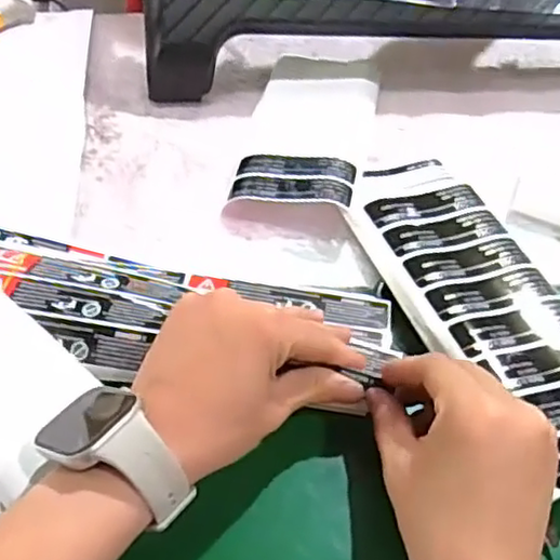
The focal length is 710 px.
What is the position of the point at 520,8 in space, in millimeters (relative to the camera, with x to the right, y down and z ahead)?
(192, -215, 574)

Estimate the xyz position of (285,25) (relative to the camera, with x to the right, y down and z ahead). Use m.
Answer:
(0.005, -0.195, 0.564)

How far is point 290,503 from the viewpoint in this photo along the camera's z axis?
0.343 meters

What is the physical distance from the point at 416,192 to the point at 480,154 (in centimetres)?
9.3

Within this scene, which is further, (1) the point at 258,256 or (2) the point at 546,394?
(1) the point at 258,256

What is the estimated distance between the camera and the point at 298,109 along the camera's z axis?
568 millimetres

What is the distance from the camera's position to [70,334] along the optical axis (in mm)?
381

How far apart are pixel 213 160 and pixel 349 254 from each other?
0.122 metres

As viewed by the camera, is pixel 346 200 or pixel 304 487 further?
pixel 346 200

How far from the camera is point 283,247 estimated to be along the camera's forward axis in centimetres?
46.4

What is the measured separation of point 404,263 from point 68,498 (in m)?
0.242

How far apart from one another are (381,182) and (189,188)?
0.429 feet

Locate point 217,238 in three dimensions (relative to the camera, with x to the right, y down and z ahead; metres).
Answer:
(-0.040, -0.026, 0.463)

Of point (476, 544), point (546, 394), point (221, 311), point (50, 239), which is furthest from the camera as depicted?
point (50, 239)

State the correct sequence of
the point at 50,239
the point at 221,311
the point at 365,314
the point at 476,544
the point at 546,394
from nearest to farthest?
the point at 476,544
the point at 221,311
the point at 546,394
the point at 365,314
the point at 50,239

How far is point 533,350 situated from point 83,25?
0.506m

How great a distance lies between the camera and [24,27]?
2.149 ft

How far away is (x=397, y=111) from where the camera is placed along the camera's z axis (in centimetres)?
57.8

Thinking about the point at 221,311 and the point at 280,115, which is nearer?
the point at 221,311

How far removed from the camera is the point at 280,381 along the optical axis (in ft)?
1.092

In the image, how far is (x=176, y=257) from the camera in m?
0.446

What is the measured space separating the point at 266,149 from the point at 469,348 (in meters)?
0.223

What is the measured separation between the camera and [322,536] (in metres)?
0.328
